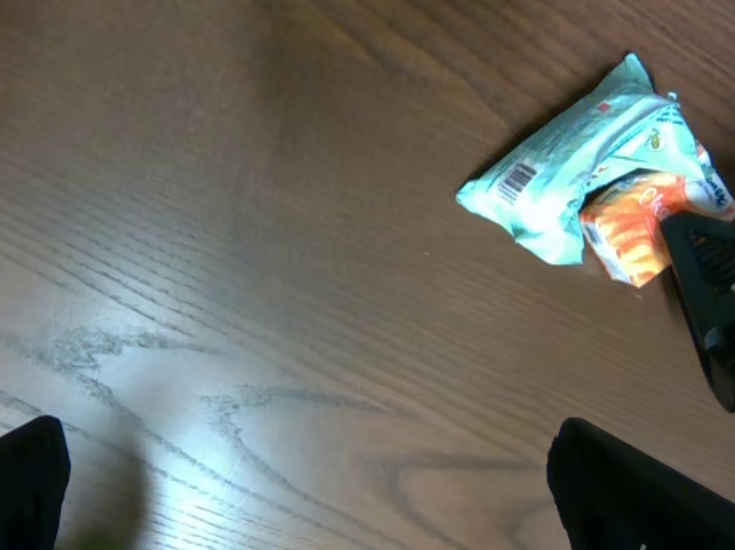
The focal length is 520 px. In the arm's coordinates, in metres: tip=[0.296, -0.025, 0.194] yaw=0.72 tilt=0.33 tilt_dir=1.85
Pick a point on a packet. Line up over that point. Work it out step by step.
Packet: pixel (621, 133)
Spot straight below the gripper: (252, 265)
Offset right in the image ≈ 0.184 m
Offset up in the image ≈ 0.074 m
Image right, in the arm's axes = (cos(yaw), sin(yaw)) = (cos(0.72), sin(0.72)) = (0.752, 0.659)
Image up, in the arm's axes = (-sin(yaw), cos(yaw)) = (-0.659, 0.752)
Move = offset right × image right + offset up × image up = 0.184 × (0.752, 0.659) + 0.074 × (-0.659, 0.752) = (0.090, 0.177) m
Goal = tip + move = (0.296, -0.025) + (0.090, 0.177) = (0.386, 0.152) m
Length of the move = √(0.090² + 0.177²) = 0.199 m
Lined up already (within 0.02 m)? 0.199 ≥ 0.02, so no
